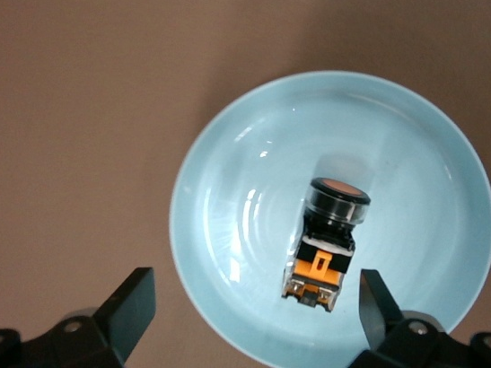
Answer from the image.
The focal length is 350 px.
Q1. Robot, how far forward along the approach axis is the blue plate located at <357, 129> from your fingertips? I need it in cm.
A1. approximately 4.1cm

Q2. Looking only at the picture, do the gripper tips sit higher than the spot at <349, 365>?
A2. yes

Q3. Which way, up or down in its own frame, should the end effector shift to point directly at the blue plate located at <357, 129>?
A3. up

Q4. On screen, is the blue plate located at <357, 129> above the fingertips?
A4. yes

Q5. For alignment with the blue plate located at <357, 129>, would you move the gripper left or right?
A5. right

